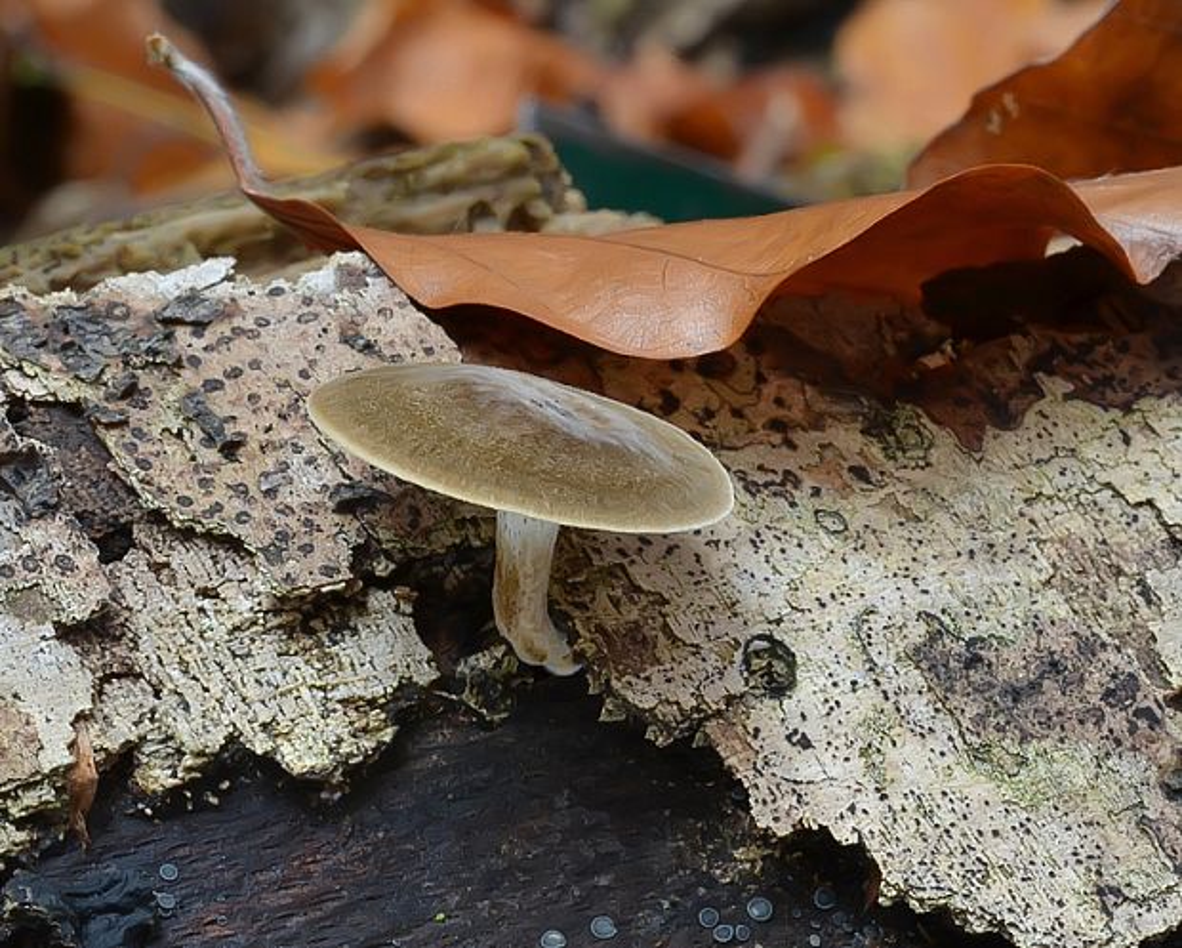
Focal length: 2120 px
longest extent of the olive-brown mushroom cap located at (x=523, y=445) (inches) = 1.1
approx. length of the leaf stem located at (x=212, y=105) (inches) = 0.6
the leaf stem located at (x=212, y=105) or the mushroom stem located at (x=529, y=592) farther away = leaf stem
